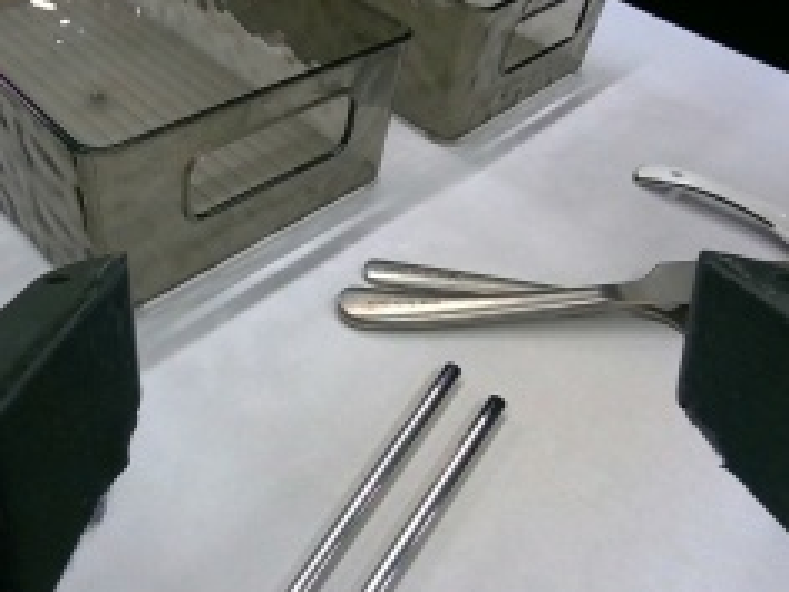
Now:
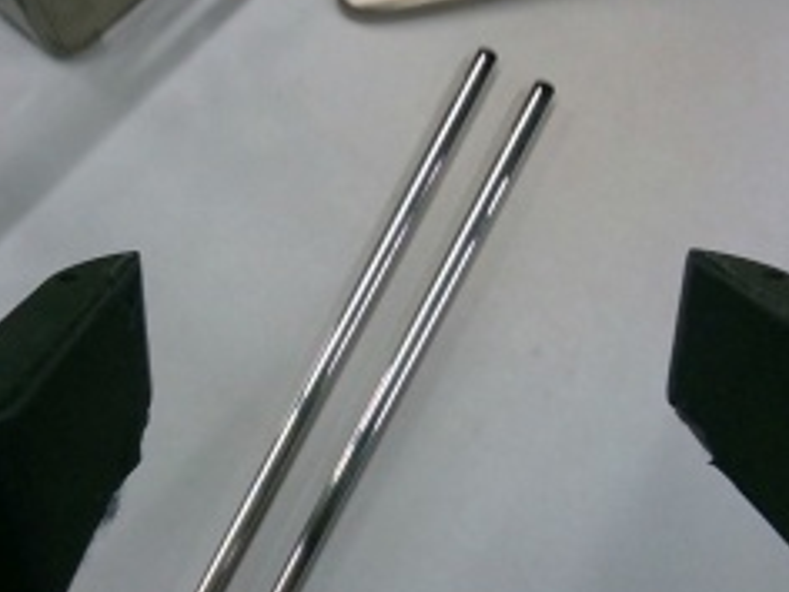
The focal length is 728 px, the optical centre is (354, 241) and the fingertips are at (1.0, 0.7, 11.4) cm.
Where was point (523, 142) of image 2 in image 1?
[476, 443]
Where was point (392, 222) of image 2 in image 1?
[357, 496]
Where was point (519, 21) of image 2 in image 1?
[481, 347]
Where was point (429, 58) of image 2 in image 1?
[406, 364]
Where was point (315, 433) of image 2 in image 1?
out of view
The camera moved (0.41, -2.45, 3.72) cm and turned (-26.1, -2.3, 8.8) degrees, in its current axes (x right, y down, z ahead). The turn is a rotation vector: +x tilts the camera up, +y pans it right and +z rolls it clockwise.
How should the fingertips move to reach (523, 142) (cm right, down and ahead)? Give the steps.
In image 1: (476, 443)
Lens distortion: small
Without the rotation = (476, 443) rotated by (26.1, 2.3, -8.8) degrees = (508, 83)
Parallax in y = 83 − 142 = -59 px
Pixels from centre = 83 − 241 = -158 px
Depth = (focal length × move down − pixels from centre × move ahead) / parallax = (728 × (-2.45) − (-158) × 3.72) / (-59) = (-1783.6 − (-587.76)) / (-59) = -1195.84 / (-59) = 20.3 cm
Right of the camera = (x − centre x) × depth / focal length = (523 − 354) × 20.3 / 728 = 4.7 cm
Down from the camera = (y − centre y) × depth / focal length = (142 − 241) × 20.3 / 728 = -2.8 cm
Offset = (right, down, depth) − fingertips = (4.7, -2.8, 20.3) − (1.0, 0.7, 11.4) = (3.7, -3.5, 8.9) cm
Would closing now pinch that exact spot? no
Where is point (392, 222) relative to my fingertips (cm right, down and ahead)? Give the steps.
In image 1: (357, 496)
Lens distortion: small
Without the rotation = (357, 496) rotated by (26.1, 2.3, -8.8) degrees = (398, 150)
Parallax in y = 150 − 222 = -72 px
Pixels from centre = 150 − 241 = -91 px
Depth = (focal length × move down − pixels from centre × move ahead) / parallax = (728 × (-2.45) − (-91) × 3.72) / (-72) = (-1783.6 − (-338.52)) / (-72) = -1445.08 / (-72) = 20.1 cm
Right of the camera = (x − centre x) × depth / focal length = (392 − 354) × 20.1 / 728 = 1.0 cm
Down from the camera = (y − centre y) × depth / focal length = (222 − 241) × 20.1 / 728 = -0.5 cm
Offset = (right, down, depth) − fingertips = (1.0, -0.5, 20.1) − (1.0, 0.7, 11.4) = (0.0, -1.2, 8.7) cm
Would closing now pinch that exact spot? no
